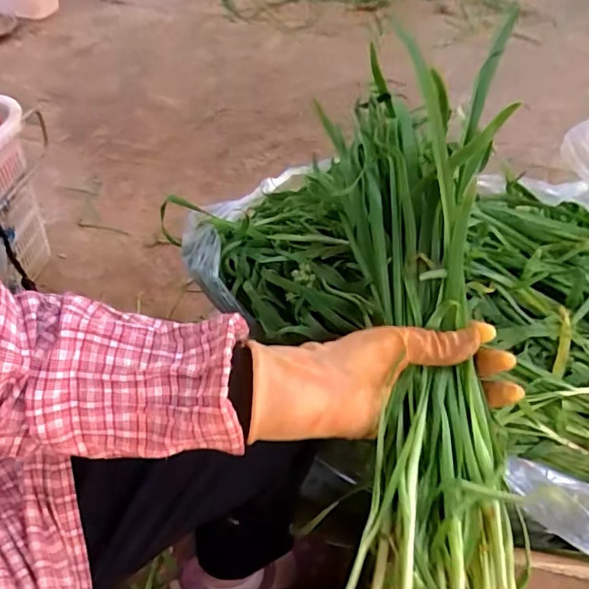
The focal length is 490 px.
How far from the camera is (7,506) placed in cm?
34.0

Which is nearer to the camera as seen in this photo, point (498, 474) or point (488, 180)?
point (498, 474)

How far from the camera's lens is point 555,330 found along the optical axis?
1.487ft

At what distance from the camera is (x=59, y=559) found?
0.322m

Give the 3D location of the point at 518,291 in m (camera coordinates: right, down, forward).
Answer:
(0.195, 0.002, 0.471)

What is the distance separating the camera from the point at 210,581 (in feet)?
1.963

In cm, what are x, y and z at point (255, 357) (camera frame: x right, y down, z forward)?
(-2.9, 4.5, 33.0)

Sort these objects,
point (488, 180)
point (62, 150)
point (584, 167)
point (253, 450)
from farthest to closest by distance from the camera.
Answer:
point (62, 150) → point (584, 167) → point (488, 180) → point (253, 450)

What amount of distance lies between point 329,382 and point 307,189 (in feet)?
1.020

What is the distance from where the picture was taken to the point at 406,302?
375 millimetres

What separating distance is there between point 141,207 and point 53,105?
0.507 metres

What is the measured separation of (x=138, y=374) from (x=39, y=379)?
6.1cm

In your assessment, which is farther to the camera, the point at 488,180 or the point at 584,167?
the point at 584,167

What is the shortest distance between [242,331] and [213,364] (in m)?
0.059

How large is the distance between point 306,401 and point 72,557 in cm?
22.1

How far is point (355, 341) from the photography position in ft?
1.119

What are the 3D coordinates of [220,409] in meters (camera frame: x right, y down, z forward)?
(-0.047, 0.073, 0.292)

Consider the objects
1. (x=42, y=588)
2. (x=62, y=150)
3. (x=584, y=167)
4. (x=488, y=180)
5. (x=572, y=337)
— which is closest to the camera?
(x=42, y=588)

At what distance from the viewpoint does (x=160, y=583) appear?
0.675m

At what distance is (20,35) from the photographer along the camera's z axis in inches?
66.84

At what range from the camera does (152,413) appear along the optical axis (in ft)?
1.032

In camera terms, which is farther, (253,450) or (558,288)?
(558,288)

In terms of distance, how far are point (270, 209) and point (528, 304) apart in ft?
0.941
